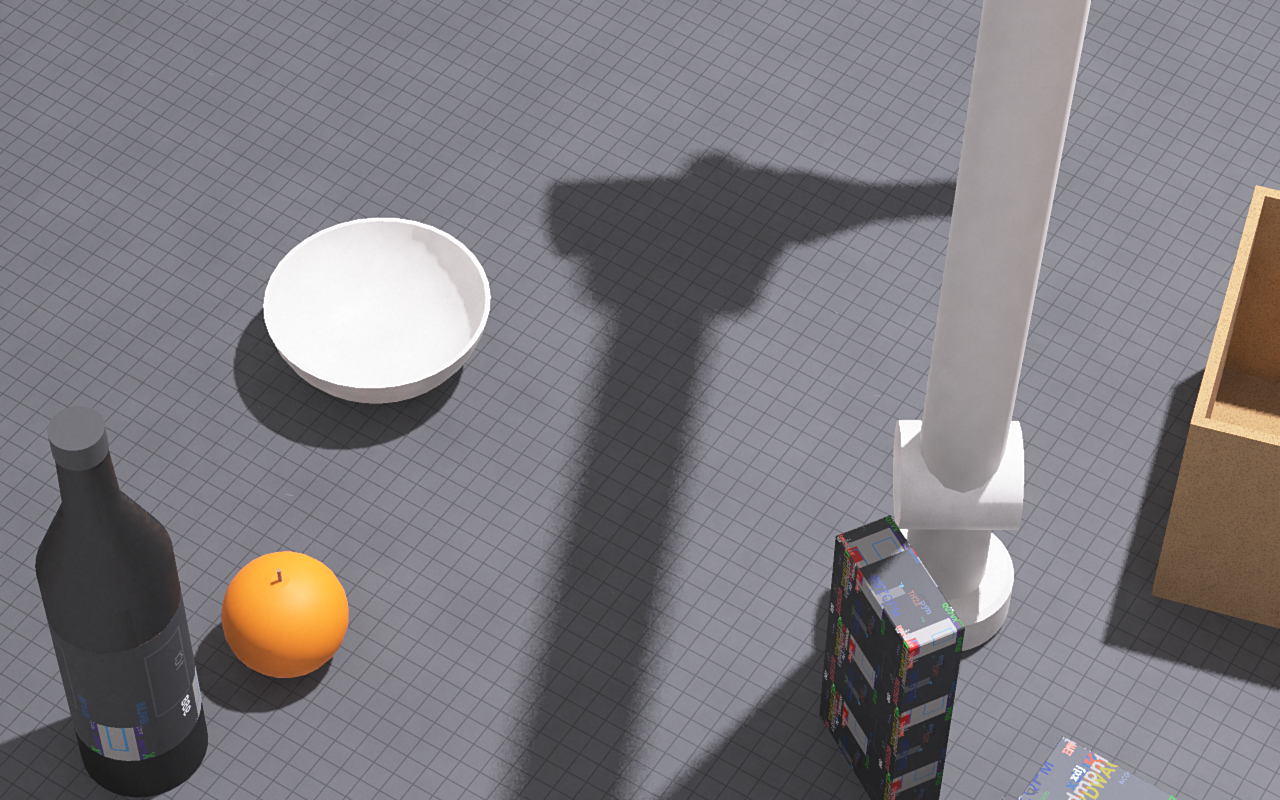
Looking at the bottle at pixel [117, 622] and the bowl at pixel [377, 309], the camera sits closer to the bottle.
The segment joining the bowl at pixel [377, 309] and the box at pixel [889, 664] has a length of 1.7 ft.
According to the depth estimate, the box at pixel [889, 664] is 5.6 ft from the camera.
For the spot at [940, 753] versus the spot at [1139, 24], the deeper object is the spot at [1139, 24].
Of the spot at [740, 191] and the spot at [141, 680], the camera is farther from the spot at [740, 191].
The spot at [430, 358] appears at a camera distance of 6.6 ft.
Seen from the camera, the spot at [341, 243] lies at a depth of 6.7 ft.
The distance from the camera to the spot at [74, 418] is 5.3 ft.
